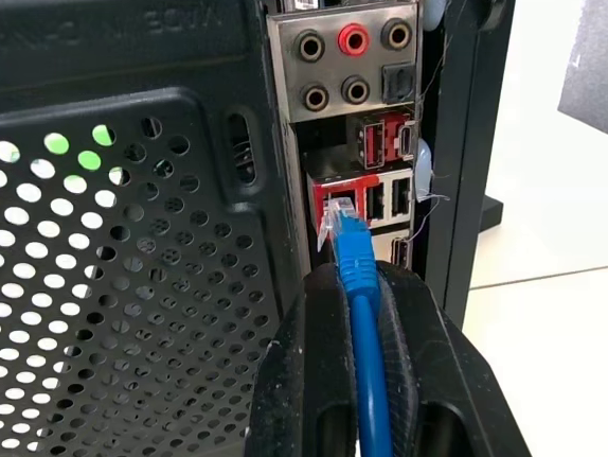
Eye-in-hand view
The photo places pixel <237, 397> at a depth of 17.0 cm.
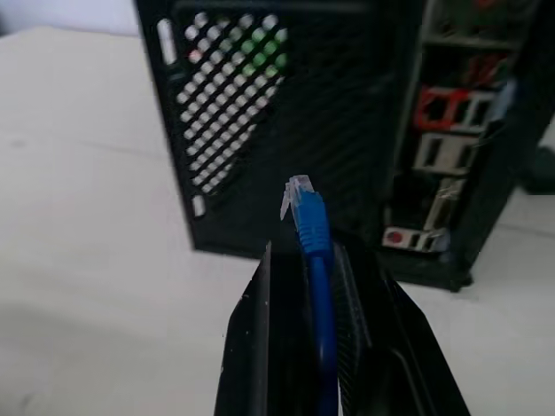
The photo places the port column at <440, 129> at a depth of 17.8 cm.
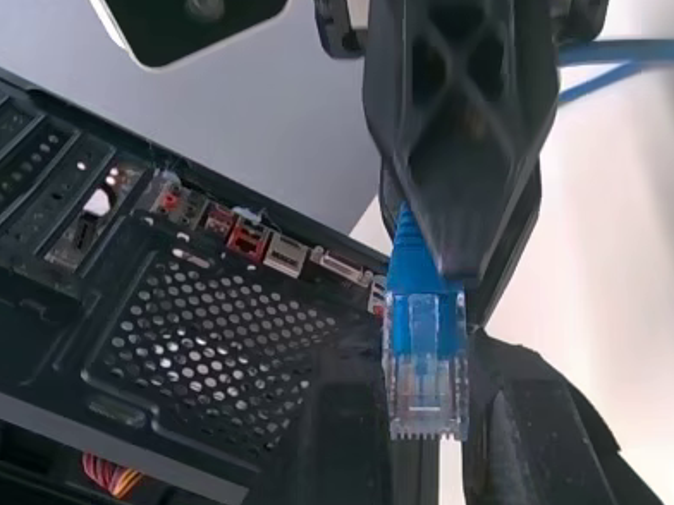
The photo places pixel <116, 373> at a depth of 27.2 cm.
